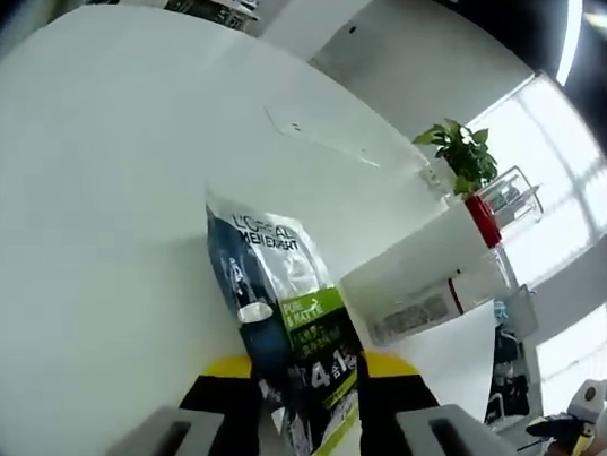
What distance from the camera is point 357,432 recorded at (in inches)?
4.80

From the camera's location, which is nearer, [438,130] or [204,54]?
[204,54]

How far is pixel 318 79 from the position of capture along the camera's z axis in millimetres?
669

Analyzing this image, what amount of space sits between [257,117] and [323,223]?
16.0 cm

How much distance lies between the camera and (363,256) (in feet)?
0.812

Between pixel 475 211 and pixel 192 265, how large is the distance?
0.567 ft

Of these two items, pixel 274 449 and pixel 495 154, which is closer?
pixel 274 449

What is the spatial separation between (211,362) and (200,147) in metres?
0.166

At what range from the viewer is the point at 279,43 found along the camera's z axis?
1848 millimetres

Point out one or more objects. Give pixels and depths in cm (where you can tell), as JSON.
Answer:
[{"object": "green potted plant", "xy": [458, 151], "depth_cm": 77.1}, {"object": "flat skincare packet", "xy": [285, 337]}, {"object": "red container", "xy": [484, 220], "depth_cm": 11.4}, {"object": "white counter block", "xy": [421, 269], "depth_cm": 14.4}, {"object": "white table", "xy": [104, 207], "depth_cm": 10.7}]

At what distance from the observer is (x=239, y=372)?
0.080 m

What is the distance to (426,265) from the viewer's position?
141 mm

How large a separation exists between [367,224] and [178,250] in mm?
230

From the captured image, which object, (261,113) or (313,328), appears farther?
(261,113)

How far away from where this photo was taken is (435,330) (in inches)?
10.61

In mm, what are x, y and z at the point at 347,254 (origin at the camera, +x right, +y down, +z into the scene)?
(43, 25, 229)

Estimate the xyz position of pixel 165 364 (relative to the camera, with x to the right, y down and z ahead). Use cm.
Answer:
(-6.8, 6.6, 8.9)

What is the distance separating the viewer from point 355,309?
0.588ft
